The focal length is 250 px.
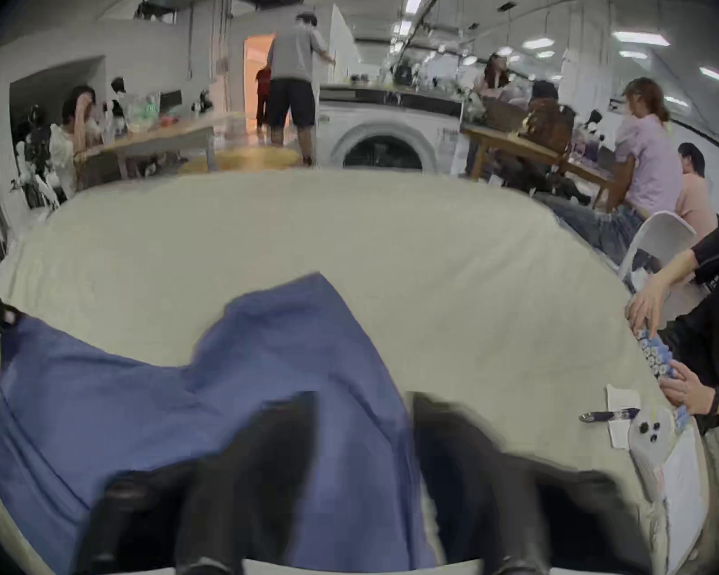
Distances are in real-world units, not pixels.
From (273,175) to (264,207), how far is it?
0.794ft

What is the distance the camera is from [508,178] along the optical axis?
1501 millimetres

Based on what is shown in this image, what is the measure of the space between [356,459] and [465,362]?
14.6 cm

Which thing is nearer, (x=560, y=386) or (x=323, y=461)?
(x=323, y=461)

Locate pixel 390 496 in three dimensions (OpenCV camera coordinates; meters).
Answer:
(0.021, 0.146, 0.139)

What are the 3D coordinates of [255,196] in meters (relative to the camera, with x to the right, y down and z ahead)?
(-0.240, -0.207, 0.531)

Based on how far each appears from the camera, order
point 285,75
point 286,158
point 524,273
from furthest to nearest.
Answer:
point 285,75 → point 286,158 → point 524,273

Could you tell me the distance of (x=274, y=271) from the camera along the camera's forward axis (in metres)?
0.328

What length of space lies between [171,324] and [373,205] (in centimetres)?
43.1

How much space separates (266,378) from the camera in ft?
0.646

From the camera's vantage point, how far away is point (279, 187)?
0.587 meters

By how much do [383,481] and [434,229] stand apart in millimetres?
412

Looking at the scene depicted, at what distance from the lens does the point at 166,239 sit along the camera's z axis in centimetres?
37.7

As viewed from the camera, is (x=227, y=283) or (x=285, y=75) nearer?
(x=227, y=283)

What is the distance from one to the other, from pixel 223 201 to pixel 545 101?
135.2 centimetres

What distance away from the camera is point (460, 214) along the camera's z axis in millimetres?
523

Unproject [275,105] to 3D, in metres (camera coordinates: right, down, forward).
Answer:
(-0.759, -1.637, 1.834)

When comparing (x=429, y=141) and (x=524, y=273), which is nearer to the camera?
(x=524, y=273)

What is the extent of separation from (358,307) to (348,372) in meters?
0.097

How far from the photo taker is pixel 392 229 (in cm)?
44.0

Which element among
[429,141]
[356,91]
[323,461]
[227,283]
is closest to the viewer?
[323,461]

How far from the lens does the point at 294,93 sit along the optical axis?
69.31 inches

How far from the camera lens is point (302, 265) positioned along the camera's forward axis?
1.125ft
